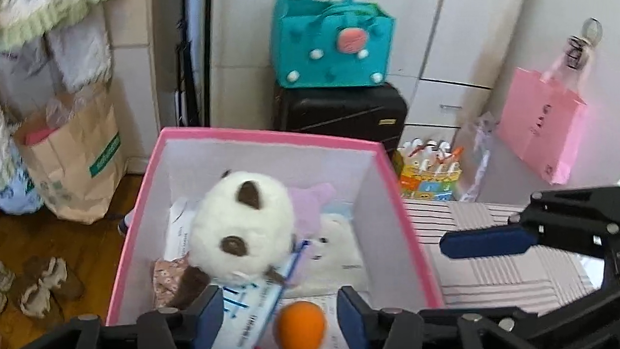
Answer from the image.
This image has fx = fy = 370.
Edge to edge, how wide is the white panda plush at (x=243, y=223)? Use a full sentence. The physical width of the white panda plush at (x=243, y=223) comes out to 2.7 in.
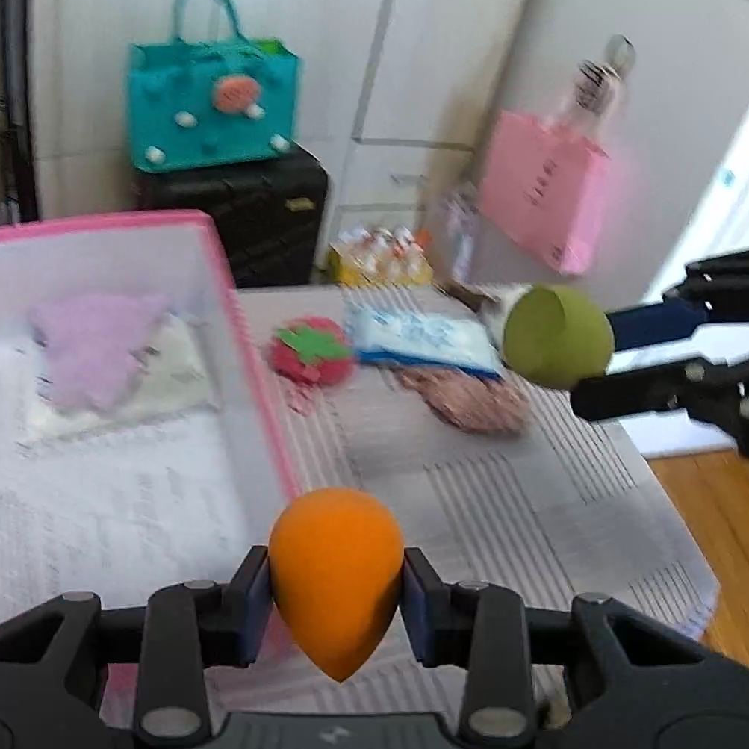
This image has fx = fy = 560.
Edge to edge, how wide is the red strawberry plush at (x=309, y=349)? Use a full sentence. The physical width of the red strawberry plush at (x=309, y=349) comes out to 2.4 in.
